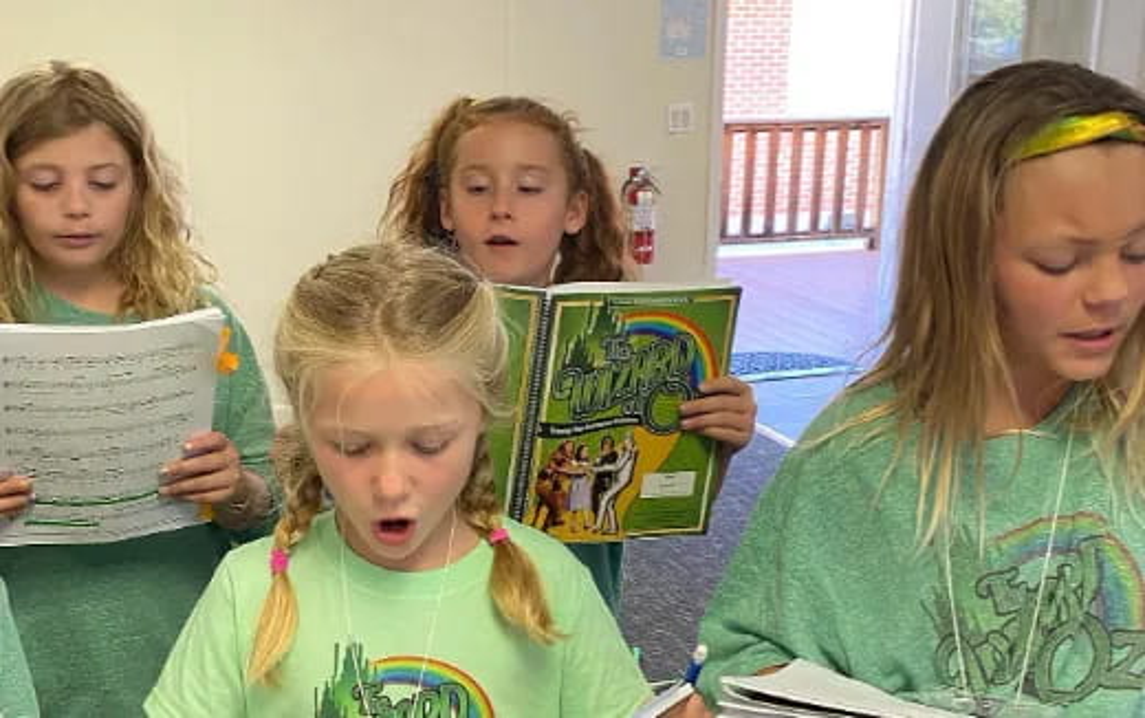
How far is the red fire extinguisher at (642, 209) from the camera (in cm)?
443.0
